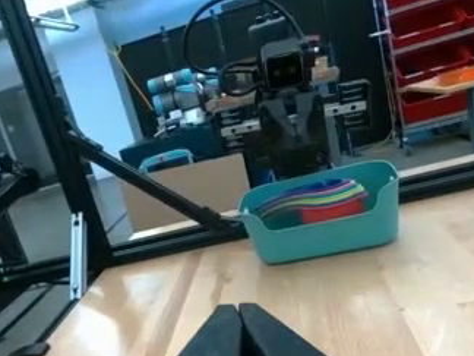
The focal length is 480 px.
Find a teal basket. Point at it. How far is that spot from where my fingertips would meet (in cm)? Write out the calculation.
Where the fingertips would meet: at (233, 322), depth: about 10.9 cm
Teal basket: at (294, 243), depth: about 58.1 cm
Ahead = object depth - fingertip depth = 58.1 - 10.9 = 47.2 cm
Right of the fingertips: about 12.1 cm
Down from the fingertips: about -1.6 cm
Straight-line distance = sqrt(ahead^2 + right^2 + down^2) = sqrt(47.2^2 + 12.1^2 + (-1.6)^2) = 48.8 cm
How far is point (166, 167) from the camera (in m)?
2.53
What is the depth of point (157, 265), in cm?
73.6
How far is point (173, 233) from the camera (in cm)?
79.5
